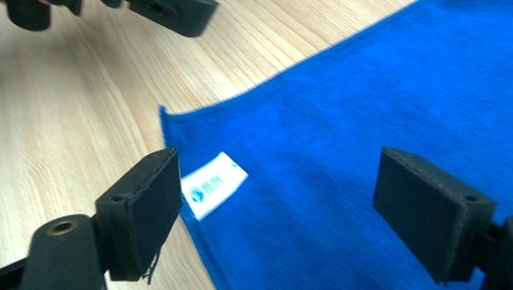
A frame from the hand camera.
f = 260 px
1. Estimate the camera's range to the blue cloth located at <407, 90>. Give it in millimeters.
The blue cloth located at <407, 90> sits about 162 mm away.
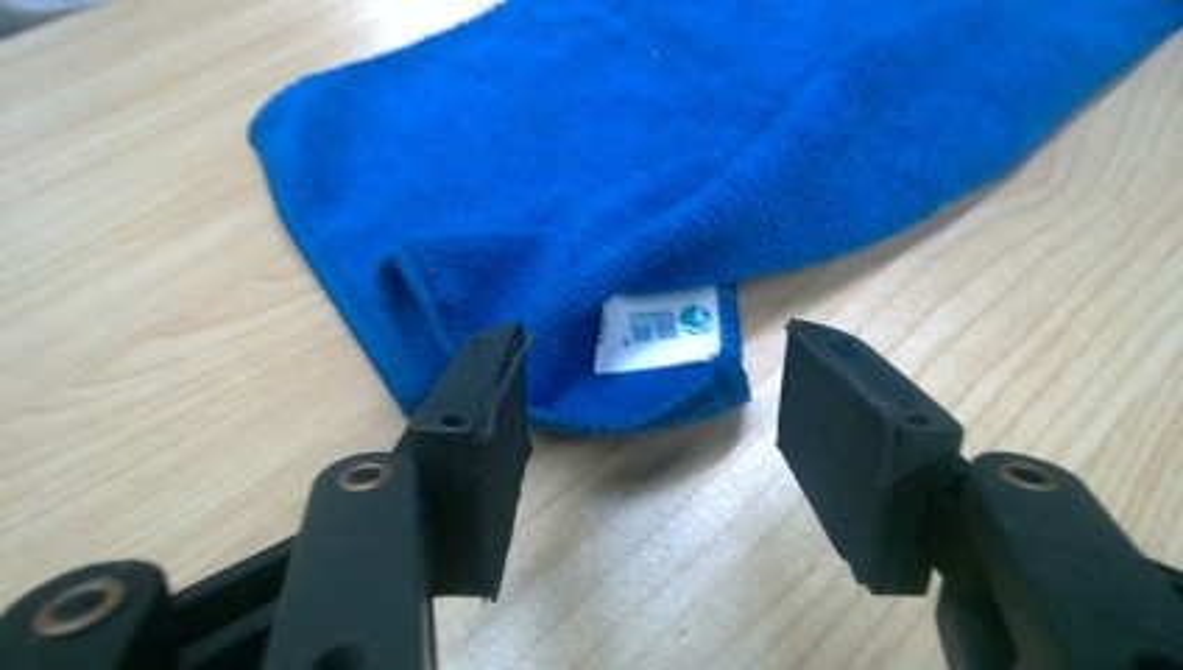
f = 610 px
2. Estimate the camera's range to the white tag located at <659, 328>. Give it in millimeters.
The white tag located at <659, 328> sits about 151 mm away.
